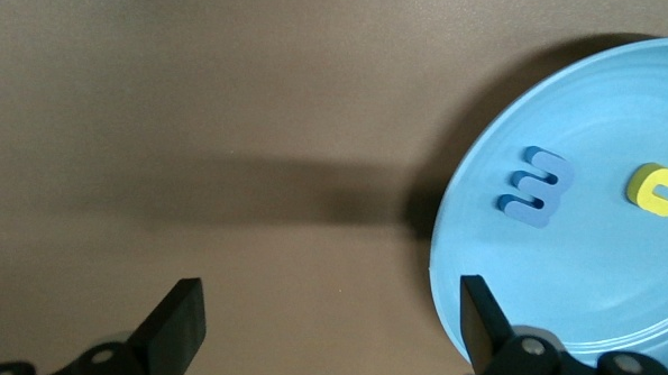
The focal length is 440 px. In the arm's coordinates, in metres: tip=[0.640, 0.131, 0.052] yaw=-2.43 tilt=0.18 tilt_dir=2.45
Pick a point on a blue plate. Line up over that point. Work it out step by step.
Blue plate: pixel (610, 274)
Spot straight below the gripper: (335, 212)
Gap right in the image: about 0.146 m
Gap up in the image: about -0.042 m
Image right, in the arm's axes = (cos(yaw), sin(yaw)) = (cos(-2.43), sin(-2.43)) = (-0.757, -0.653)
Image up, in the arm's axes = (-sin(yaw), cos(yaw)) = (0.653, -0.757)
Move = gap right * image right + gap up * image up = 0.146 * (-0.757, -0.653) + (-0.042) * (0.653, -0.757) = (-0.138, -0.064) m
Target = tip + move = (0.640, 0.131) + (-0.138, -0.064) = (0.502, 0.067) m
Distance to move = sqrt((-0.138)^2 + (-0.064)^2) = 0.152 m
Lined up before the move (within 0.02 m)? 0.152 >= 0.02, so no
